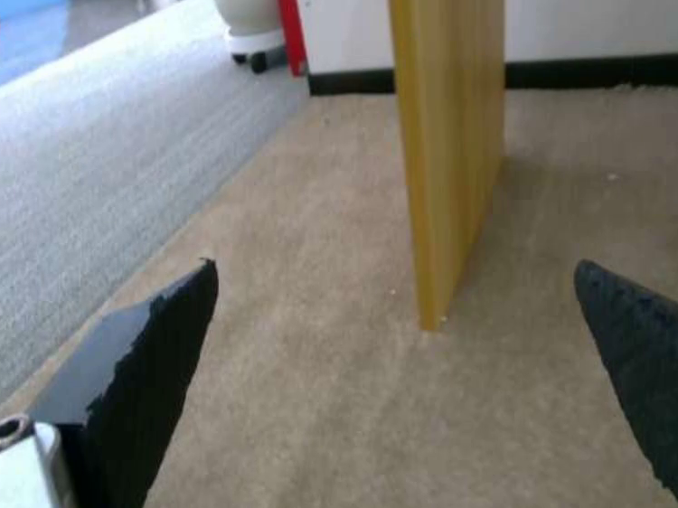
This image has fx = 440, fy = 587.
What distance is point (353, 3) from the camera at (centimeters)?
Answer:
106.8
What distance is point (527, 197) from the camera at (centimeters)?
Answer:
66.7
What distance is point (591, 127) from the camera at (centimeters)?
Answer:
76.9
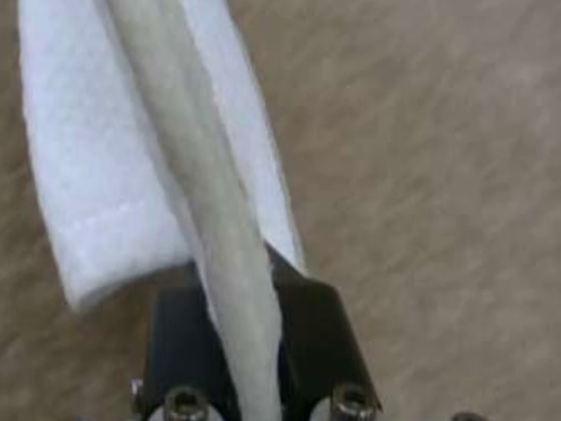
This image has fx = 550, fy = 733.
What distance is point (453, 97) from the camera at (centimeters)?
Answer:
20.8
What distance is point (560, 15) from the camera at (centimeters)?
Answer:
26.1
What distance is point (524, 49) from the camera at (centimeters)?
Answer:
23.9
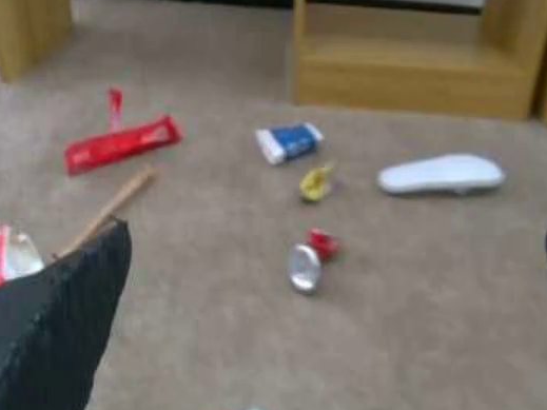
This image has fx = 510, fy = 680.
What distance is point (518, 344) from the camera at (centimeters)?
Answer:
69.0
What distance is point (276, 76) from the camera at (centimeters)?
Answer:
134.3
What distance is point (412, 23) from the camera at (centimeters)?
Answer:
140.5
